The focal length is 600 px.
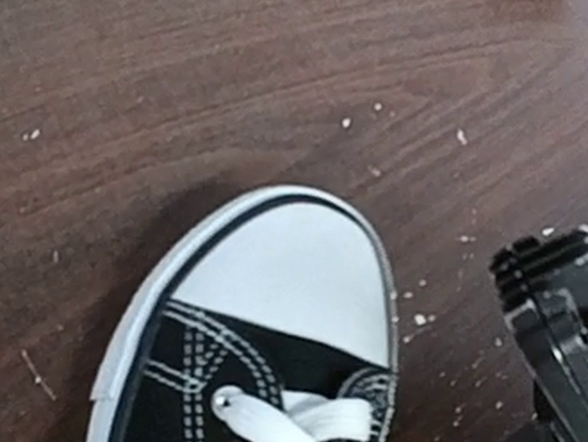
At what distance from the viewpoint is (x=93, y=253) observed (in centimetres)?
19.6

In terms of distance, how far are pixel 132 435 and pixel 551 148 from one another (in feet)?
0.904

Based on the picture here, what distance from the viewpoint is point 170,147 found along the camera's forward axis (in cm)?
22.3

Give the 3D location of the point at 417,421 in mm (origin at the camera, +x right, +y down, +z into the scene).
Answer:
(49, 79, 225)

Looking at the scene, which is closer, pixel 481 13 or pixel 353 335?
pixel 353 335

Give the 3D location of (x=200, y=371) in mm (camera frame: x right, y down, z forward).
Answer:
(-27, 41, 163)

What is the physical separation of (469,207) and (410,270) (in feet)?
0.170

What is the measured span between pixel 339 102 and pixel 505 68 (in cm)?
12.7

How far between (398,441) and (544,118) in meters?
0.214

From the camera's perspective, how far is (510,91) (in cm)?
32.4

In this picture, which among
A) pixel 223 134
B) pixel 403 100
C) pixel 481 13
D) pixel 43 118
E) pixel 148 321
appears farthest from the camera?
pixel 481 13

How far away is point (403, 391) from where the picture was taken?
0.745 feet

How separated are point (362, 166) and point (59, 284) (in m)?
0.135

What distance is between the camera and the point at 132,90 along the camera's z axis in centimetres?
22.4

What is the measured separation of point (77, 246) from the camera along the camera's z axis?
0.195 m

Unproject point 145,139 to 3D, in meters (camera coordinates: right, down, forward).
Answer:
(-0.056, -0.031, 0.220)

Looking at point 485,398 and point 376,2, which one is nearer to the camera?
point 485,398

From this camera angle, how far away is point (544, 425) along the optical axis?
16.6 centimetres

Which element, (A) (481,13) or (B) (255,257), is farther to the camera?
(A) (481,13)

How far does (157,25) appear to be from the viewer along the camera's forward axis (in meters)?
0.239

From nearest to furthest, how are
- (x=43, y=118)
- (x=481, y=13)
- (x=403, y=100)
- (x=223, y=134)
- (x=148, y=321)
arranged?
(x=148, y=321) < (x=43, y=118) < (x=223, y=134) < (x=403, y=100) < (x=481, y=13)

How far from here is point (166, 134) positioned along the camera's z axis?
22.4cm

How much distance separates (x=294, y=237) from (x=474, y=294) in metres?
0.112
